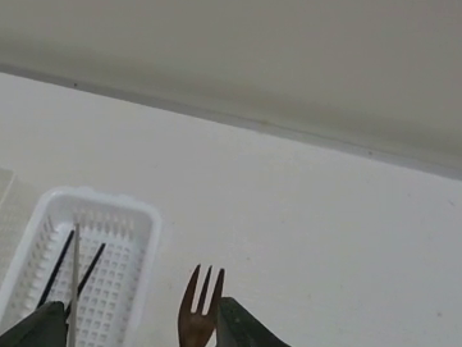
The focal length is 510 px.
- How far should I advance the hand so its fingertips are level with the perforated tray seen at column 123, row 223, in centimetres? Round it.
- About 22 centimetres.
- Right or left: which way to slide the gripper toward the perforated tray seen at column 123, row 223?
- Left.
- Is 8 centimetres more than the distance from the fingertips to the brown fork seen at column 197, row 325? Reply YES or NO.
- NO.
